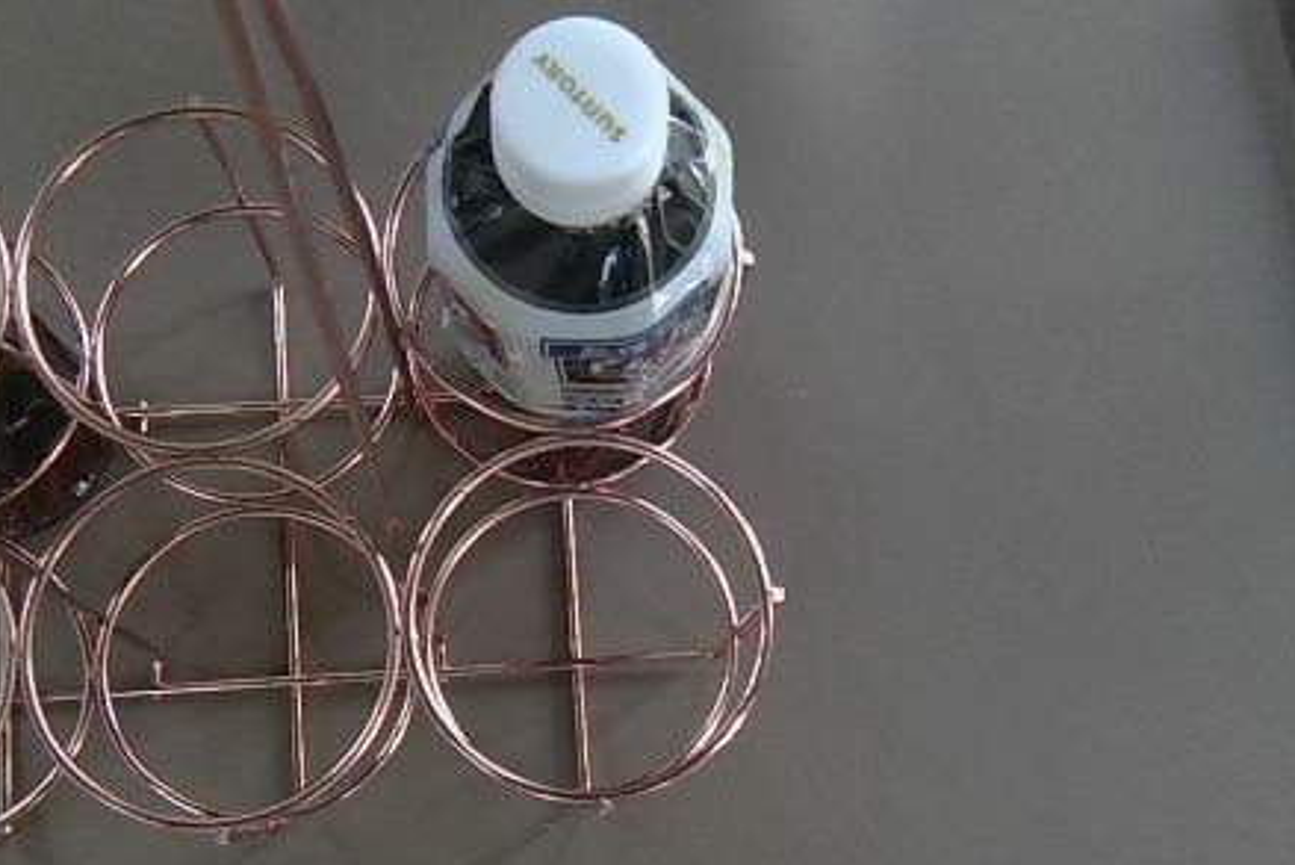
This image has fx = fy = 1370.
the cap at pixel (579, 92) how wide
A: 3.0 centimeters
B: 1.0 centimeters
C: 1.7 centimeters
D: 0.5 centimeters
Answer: A: 3.0 centimeters
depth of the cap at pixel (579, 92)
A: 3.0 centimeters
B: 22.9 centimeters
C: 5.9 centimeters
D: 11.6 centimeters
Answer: B: 22.9 centimeters
